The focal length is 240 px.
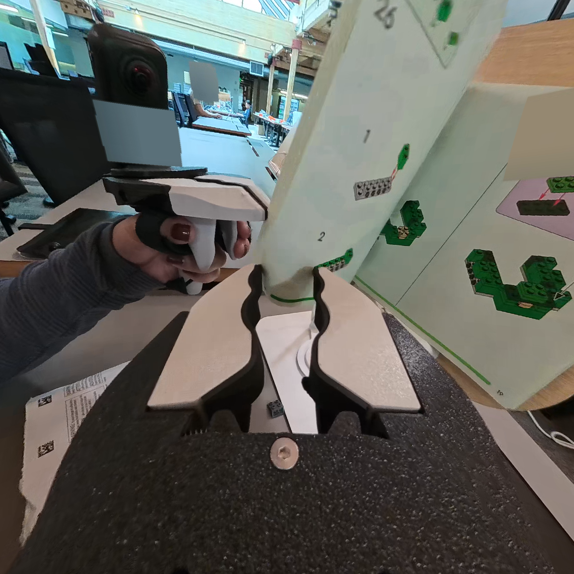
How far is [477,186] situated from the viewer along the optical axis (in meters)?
0.176

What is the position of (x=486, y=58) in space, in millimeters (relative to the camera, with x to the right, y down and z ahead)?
(149, -170, 180)

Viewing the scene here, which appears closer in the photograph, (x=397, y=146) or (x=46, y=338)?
(x=397, y=146)

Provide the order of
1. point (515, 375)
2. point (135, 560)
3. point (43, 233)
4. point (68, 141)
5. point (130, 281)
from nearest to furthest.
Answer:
point (135, 560)
point (515, 375)
point (130, 281)
point (43, 233)
point (68, 141)

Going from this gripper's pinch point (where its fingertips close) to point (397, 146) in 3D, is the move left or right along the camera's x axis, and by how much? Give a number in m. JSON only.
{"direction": "right", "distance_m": 0.057}

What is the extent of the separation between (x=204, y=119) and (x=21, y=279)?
441.8cm

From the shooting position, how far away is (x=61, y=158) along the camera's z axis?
62.1 centimetres

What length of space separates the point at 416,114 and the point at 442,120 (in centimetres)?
3.1

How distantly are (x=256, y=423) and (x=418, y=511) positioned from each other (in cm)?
27.7

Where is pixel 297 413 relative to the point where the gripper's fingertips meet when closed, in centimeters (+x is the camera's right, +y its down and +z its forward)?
(1.3, 16.7, 15.5)

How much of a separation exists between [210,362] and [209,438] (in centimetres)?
2.4

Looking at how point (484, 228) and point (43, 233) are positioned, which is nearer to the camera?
point (484, 228)

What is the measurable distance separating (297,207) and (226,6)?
23.259 feet

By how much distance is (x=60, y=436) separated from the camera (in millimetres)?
221

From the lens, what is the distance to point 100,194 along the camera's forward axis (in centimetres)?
63.4

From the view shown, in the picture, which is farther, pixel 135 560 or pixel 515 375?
pixel 515 375

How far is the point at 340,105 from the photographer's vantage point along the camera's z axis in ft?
0.306

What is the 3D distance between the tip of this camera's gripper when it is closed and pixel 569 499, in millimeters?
428

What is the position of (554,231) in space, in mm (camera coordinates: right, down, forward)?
(163, -34, 147)

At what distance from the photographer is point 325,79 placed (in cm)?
9.0

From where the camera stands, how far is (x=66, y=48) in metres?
4.390

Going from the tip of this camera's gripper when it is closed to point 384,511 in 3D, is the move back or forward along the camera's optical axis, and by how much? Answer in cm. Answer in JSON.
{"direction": "back", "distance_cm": 10.1}

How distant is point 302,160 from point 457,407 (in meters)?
0.102

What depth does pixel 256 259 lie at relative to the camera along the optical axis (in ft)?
0.459

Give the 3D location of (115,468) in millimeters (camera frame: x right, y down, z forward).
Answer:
(-36, 38, 50)

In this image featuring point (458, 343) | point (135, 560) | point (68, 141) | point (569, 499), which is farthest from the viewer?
point (68, 141)

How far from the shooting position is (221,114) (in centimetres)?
468.0
